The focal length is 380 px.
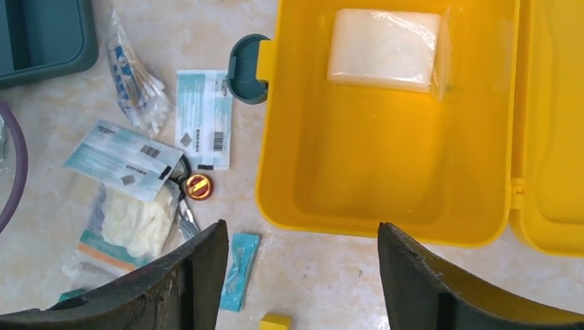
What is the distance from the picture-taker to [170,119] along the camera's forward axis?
389 mm

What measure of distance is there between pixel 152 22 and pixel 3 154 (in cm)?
20.8

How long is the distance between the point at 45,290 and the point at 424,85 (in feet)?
1.374

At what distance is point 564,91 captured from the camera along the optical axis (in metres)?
0.262

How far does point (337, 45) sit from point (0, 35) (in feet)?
1.183

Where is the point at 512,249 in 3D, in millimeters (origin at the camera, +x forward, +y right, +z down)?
(332, 203, 77)

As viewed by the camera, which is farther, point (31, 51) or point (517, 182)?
point (31, 51)

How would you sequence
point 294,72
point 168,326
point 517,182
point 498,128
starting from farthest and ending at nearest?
point 294,72
point 498,128
point 517,182
point 168,326

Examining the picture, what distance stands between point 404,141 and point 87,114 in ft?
1.056

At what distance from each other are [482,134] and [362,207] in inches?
4.90

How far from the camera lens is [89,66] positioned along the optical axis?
0.405m

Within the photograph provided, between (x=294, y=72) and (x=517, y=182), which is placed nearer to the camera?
(x=517, y=182)

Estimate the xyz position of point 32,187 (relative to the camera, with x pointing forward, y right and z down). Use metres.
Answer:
(0.400, -0.267, 0.023)

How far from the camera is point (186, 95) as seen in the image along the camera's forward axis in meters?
0.387

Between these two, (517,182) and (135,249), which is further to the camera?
(135,249)

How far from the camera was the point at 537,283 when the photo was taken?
326 millimetres

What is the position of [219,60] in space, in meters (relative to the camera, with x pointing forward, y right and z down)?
(0.390, -0.073, -0.105)

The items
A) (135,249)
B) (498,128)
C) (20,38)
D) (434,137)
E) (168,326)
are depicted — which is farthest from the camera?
(20,38)

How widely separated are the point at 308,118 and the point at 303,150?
0.031m

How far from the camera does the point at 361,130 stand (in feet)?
1.177

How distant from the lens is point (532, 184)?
0.239 m

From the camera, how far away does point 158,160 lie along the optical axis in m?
0.371

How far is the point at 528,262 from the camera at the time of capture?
0.329m
